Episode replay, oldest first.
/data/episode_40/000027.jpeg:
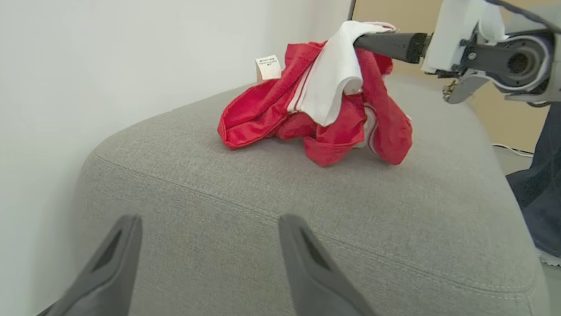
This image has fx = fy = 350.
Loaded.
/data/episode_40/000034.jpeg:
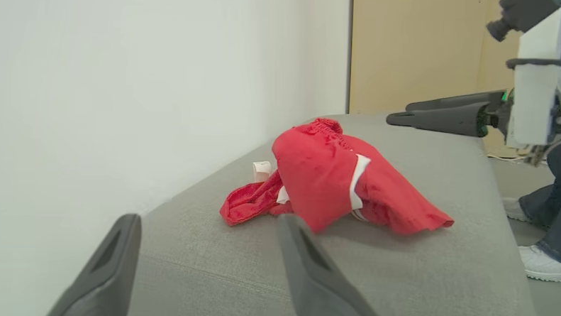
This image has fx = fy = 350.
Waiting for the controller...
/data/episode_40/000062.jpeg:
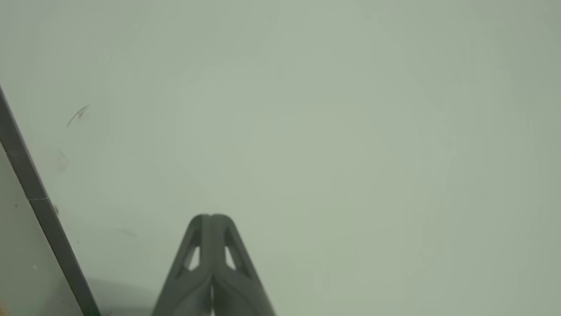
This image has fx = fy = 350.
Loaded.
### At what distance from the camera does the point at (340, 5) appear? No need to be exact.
20 inches

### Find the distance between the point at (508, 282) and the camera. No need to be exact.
27 inches

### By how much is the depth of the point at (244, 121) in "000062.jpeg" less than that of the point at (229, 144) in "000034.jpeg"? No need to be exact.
11 inches

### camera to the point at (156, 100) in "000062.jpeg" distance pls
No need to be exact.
21 inches

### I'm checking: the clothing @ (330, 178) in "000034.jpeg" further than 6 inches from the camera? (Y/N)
Y

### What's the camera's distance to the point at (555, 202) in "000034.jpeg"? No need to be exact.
40 inches

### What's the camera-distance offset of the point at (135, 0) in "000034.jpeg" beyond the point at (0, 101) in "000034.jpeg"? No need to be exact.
7 inches

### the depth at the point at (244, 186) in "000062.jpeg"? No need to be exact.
24 inches

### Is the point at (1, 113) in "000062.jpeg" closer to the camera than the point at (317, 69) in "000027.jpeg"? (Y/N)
N

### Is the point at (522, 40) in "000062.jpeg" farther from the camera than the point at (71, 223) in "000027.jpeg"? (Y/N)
Y

